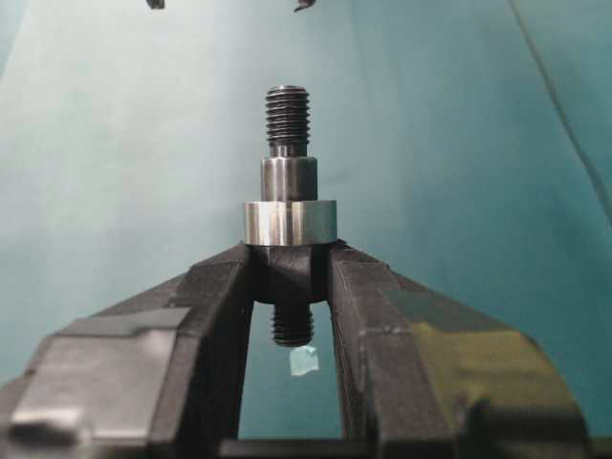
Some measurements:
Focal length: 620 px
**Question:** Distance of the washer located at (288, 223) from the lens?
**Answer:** About 14.1 centimetres

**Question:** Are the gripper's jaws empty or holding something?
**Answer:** They are holding a metal part between them.

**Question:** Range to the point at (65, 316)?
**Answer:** About 28.5 centimetres

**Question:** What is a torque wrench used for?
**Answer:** Tightening fasteners to a set torque

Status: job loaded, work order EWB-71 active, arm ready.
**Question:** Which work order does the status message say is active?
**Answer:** The active work order is EWB-71.

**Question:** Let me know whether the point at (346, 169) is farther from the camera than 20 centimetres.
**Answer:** Yes

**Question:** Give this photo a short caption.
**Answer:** Gripper holding a threaded metal part

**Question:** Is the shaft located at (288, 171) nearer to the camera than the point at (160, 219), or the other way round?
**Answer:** The shaft located at (288, 171)

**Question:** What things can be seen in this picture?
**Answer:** There is a dark threaded shaft with a shiny metal ring on it, two gripper fingers, a blue-green surface, a small pale scrap and two dark things at the top edge.

